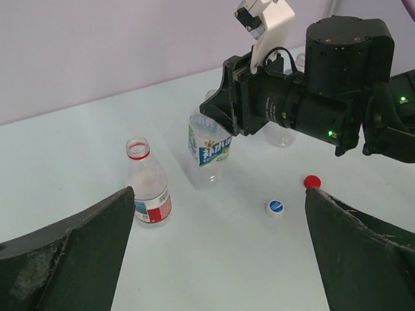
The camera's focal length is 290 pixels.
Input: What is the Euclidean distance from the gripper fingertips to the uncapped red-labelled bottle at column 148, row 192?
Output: About 29.9 centimeters.
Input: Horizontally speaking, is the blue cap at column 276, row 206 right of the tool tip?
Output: yes
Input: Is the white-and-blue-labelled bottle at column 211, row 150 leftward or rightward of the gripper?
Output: Looks like left.
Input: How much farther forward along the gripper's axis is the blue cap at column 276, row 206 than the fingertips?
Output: I'd say 18.3 centimeters.
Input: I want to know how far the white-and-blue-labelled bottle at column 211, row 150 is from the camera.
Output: It's 45.4 centimeters away.
